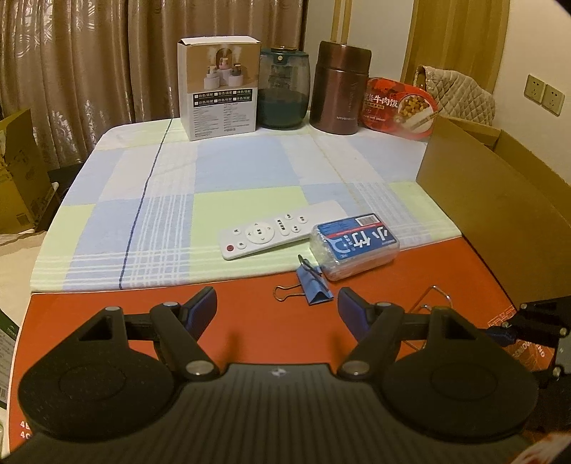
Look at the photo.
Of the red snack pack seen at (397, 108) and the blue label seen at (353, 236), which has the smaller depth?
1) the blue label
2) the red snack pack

1

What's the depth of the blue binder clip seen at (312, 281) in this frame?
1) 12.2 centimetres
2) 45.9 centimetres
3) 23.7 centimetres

3

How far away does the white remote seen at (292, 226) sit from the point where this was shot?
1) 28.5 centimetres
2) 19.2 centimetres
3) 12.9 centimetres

1

